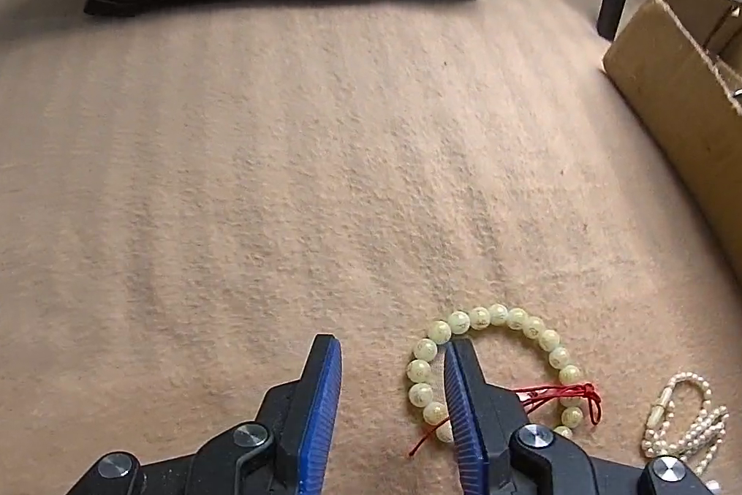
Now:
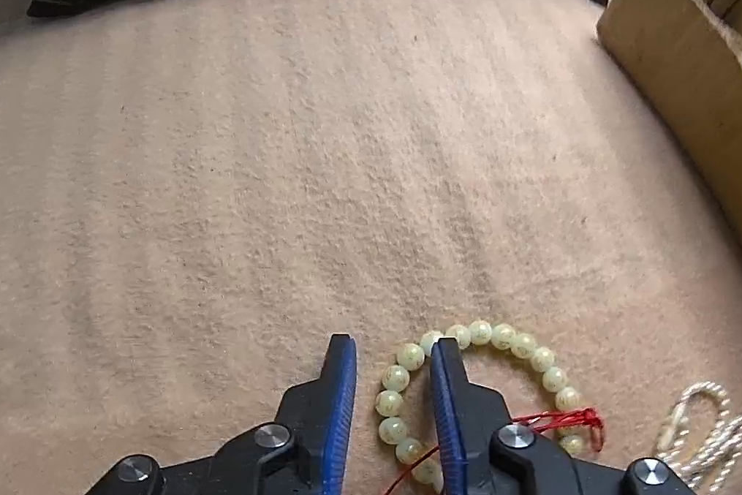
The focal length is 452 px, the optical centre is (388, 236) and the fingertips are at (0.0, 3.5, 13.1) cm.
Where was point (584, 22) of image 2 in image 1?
[592, 54]
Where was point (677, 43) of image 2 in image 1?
[673, 76]
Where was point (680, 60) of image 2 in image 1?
[675, 91]
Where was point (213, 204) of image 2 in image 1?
[270, 195]
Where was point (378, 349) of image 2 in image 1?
[410, 325]
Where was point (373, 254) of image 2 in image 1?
[407, 245]
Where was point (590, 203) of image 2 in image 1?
[591, 213]
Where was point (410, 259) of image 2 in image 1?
[439, 250]
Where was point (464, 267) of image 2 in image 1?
[484, 259]
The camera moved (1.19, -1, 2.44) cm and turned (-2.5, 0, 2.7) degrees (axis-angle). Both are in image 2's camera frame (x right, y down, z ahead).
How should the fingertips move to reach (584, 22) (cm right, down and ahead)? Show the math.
In image 1: (592, 54)
Lens distortion: too large to triangulate
Depth ~ 20.8 cm
Right of the camera ~ 10.6 cm
Down from the camera ~ -11.6 cm
From the fingertips = (right, down, depth) - fingertips = (10.6, -11.6, 20.8) - (0.0, 3.5, 13.1) = (10.6, -15.1, 7.7) cm
Would closing now pinch that exact spot? no
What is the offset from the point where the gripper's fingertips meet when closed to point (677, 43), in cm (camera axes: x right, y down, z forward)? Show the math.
In image 1: (673, 76)
Lens distortion: too large to triangulate
Depth ~ 15.3 cm
Right of the camera ~ 12.5 cm
Down from the camera ~ -8.4 cm
From the fingertips = (right, down, depth) - fingertips = (12.5, -8.4, 15.3) - (0.0, 3.5, 13.1) = (12.5, -11.9, 2.2) cm
Would closing now pinch that exact spot? no
